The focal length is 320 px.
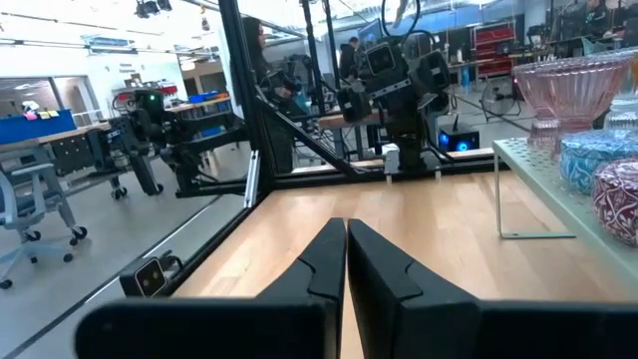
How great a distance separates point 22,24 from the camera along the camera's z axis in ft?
13.25

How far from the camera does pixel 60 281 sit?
2.45 meters

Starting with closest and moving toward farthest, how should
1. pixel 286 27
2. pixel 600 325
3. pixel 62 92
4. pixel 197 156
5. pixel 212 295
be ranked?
pixel 600 325 → pixel 212 295 → pixel 197 156 → pixel 286 27 → pixel 62 92

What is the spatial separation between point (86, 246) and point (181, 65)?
3.03 meters

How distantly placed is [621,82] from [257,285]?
0.44 m

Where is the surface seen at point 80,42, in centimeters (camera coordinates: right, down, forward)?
(-319.5, -183.2, 430.8)

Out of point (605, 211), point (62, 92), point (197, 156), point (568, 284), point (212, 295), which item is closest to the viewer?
point (605, 211)

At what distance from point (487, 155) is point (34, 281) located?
3.29 m

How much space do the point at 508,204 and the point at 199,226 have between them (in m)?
0.60

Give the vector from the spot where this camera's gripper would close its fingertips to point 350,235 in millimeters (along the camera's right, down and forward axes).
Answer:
(-1, -1, -12)

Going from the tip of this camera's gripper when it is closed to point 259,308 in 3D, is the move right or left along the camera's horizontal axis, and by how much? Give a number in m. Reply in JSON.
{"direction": "left", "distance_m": 0.016}

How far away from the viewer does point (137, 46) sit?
15.119 ft

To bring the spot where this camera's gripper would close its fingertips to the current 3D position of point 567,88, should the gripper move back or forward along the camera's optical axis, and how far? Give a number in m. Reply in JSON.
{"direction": "forward", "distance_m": 0.181}

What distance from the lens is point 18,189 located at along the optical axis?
9.567ft

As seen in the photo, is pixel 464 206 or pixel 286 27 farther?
pixel 286 27

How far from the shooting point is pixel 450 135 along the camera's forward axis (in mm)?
2699

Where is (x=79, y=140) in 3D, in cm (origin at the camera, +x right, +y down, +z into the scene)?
(-266.7, -42.9, 358.4)

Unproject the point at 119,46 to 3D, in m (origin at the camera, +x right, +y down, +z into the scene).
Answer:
(-2.804, -1.867, 4.527)

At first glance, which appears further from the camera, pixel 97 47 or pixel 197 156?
pixel 97 47

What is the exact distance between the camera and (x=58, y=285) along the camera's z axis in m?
2.38

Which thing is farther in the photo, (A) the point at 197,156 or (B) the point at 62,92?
(B) the point at 62,92

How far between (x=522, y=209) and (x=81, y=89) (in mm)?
5503

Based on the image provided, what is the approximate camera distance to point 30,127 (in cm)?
304.8

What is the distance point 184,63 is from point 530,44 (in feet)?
16.41

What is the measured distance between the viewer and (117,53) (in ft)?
14.88

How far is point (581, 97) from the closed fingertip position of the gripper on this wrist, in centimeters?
30.1

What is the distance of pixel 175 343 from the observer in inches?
1.35
